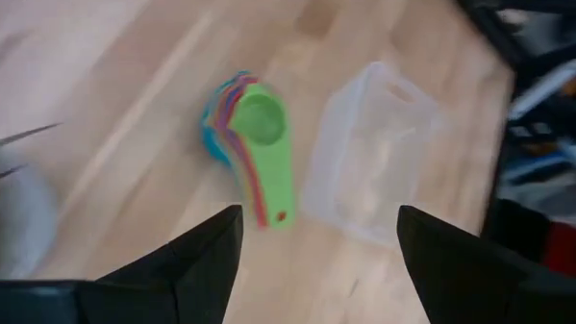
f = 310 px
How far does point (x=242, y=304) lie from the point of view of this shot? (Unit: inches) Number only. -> 12.7
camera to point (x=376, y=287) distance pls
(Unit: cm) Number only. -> 41.8
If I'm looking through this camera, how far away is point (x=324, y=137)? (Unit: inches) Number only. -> 16.3
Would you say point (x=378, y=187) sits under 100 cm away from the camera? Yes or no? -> Yes.
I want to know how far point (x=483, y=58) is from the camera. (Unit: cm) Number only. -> 63.7
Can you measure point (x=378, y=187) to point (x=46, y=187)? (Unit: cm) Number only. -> 38.3
